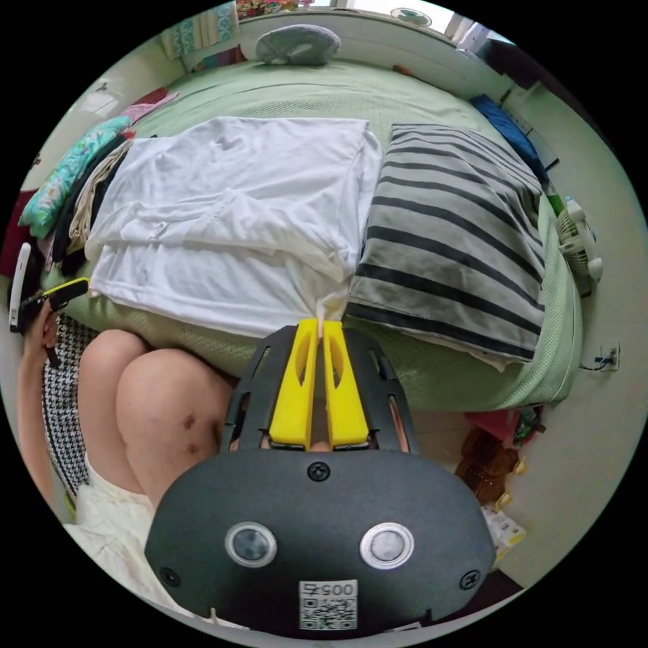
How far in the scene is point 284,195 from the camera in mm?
219

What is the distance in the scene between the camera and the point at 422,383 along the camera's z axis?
230mm

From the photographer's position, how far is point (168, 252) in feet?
0.70

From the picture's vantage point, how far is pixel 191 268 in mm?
209

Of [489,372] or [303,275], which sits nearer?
[303,275]

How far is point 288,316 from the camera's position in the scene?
0.658 feet

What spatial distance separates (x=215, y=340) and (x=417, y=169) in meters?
0.32

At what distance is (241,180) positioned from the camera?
8.83 inches

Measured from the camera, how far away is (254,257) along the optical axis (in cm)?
20.7

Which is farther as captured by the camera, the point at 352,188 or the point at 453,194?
the point at 352,188

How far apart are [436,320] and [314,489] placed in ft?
0.60

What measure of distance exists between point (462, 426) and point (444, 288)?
103.3 centimetres

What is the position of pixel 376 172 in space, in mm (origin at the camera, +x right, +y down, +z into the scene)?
(74, -225, 215)

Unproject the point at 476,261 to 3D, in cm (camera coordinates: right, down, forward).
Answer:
(15.5, -6.8, 15.1)

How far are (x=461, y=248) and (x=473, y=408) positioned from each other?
29.7cm

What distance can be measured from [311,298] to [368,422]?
157mm

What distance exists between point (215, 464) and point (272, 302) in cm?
17.8

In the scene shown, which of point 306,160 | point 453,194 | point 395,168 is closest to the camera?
point 453,194

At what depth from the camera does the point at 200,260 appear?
8.28 inches

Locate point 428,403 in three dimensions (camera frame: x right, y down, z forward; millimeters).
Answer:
(158, 118, 251)

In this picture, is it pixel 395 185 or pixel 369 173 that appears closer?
pixel 395 185

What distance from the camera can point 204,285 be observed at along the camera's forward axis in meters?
0.21

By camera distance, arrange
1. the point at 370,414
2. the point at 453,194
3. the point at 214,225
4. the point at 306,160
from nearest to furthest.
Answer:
the point at 370,414 → the point at 453,194 → the point at 214,225 → the point at 306,160
